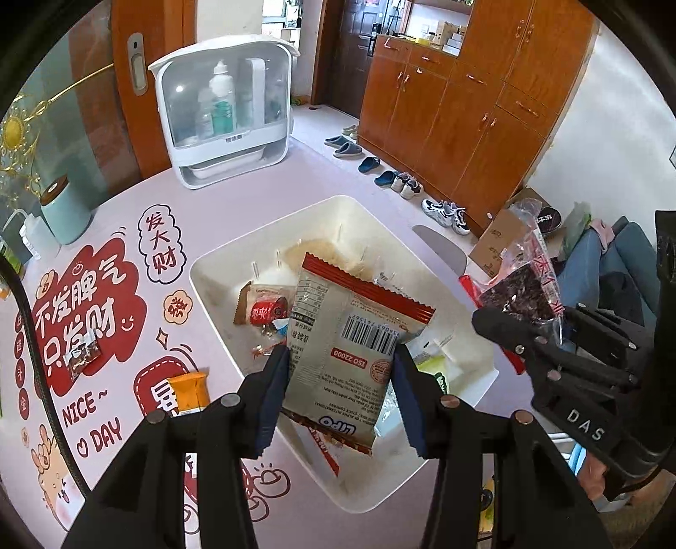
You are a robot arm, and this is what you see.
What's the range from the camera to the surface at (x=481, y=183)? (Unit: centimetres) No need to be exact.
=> 136
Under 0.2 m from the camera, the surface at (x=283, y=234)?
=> no
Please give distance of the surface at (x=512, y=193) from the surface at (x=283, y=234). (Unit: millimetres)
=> 1506
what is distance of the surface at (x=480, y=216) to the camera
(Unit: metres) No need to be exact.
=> 1.49
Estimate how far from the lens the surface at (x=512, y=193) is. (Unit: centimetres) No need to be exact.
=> 122
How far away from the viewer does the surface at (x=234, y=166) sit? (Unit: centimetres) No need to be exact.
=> 46
